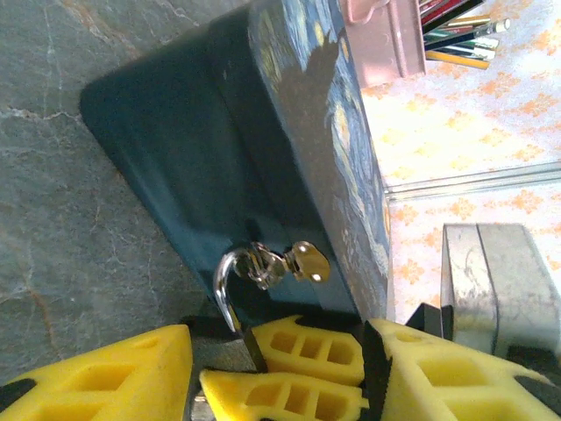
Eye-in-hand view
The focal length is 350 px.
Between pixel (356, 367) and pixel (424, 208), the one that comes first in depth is pixel (356, 367).
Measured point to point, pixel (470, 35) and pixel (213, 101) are 0.222 m apart.
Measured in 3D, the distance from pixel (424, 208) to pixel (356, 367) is 0.780 m.
